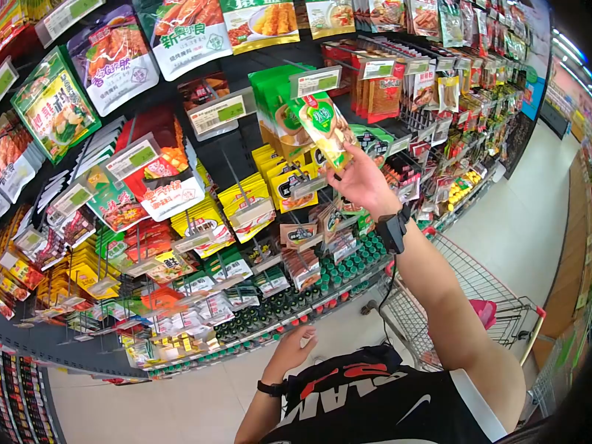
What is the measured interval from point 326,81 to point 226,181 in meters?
0.529

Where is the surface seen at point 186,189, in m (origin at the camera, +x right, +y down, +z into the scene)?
(-0.215, -0.064, 0.410)

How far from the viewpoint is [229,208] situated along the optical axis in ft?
1.739

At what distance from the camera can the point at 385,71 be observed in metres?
0.358

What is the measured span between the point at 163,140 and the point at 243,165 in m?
0.469

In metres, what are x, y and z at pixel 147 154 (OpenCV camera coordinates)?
(-0.218, -0.099, 0.274)

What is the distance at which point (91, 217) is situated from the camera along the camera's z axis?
419 millimetres

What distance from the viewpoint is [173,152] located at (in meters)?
0.350

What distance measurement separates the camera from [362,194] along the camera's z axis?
0.399 m

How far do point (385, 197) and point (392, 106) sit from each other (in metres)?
0.341

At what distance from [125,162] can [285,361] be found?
51.0 centimetres

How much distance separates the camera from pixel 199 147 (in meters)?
0.616

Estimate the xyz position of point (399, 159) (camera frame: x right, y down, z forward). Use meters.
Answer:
(0.457, -0.263, 0.891)

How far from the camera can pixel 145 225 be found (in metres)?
0.518

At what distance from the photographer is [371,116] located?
566 mm

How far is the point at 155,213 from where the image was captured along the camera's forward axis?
0.402 m
